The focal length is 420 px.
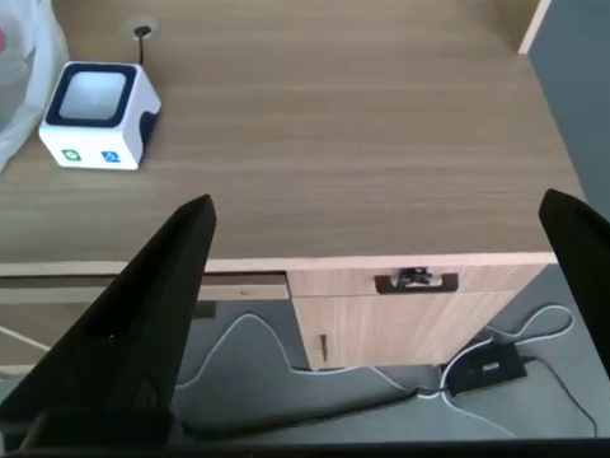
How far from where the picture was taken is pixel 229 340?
1.114m

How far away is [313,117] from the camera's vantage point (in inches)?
21.06

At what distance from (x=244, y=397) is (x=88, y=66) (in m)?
0.834

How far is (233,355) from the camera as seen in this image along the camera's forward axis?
1.098 m

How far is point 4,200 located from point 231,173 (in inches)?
9.46

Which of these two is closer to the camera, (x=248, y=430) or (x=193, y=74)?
(x=193, y=74)

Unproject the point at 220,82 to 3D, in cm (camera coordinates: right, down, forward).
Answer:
(-11.0, -19.4, 56.1)

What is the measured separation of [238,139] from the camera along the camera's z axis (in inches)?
20.37

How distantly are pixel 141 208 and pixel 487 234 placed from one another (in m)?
0.384

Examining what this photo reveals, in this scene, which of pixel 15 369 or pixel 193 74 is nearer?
pixel 193 74

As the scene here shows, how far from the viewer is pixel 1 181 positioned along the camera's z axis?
0.489 meters

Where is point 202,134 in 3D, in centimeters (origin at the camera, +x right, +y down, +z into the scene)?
(-12.3, -11.6, 52.1)

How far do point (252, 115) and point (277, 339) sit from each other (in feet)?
2.374

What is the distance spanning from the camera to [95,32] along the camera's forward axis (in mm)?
606

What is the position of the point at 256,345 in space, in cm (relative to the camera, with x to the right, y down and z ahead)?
(-12.4, 30.4, 110.7)

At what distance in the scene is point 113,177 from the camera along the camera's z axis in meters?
0.491

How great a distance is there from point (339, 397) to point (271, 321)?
0.871ft

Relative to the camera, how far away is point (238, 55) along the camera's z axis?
0.584 metres

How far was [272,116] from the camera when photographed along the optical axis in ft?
1.754

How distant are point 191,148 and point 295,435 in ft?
2.626

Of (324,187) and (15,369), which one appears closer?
(324,187)
